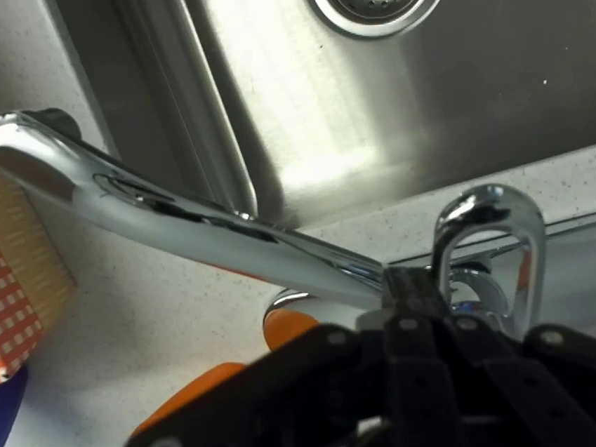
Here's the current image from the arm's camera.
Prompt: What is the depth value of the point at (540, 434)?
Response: about 82mm

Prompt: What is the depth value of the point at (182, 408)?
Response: about 97mm

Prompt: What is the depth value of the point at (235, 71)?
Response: about 458mm

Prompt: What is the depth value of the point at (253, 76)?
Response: about 457mm

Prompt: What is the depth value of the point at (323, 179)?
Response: about 463mm

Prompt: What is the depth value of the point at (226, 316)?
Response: about 349mm

